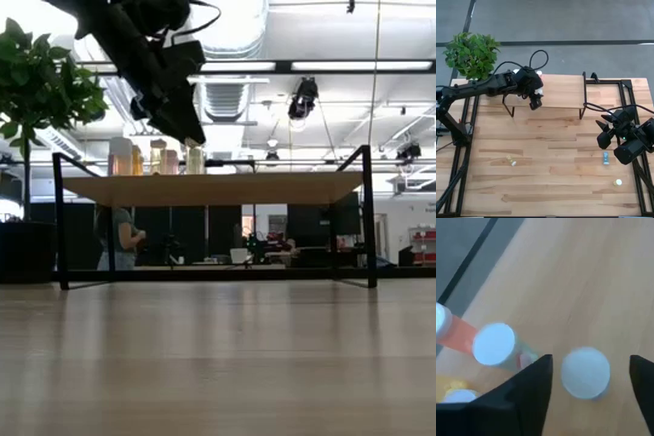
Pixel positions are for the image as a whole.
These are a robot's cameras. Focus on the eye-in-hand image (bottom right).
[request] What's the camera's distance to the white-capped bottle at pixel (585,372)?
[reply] About 4 inches.
